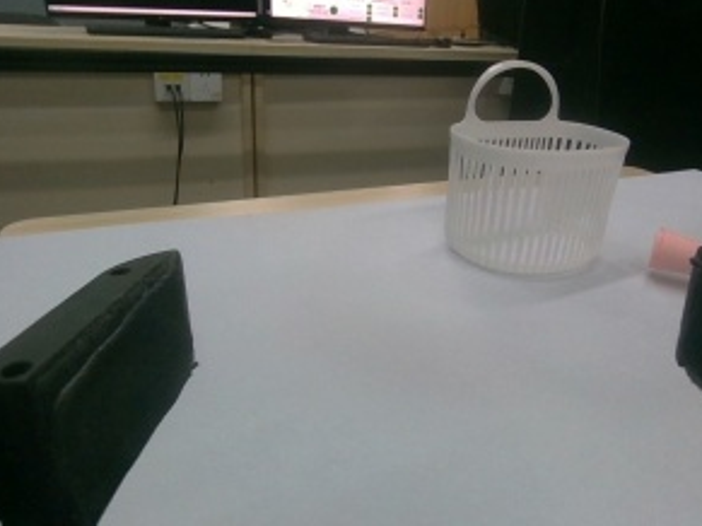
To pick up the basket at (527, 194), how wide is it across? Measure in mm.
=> roughly 124 mm
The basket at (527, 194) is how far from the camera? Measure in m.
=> roughly 0.348 m
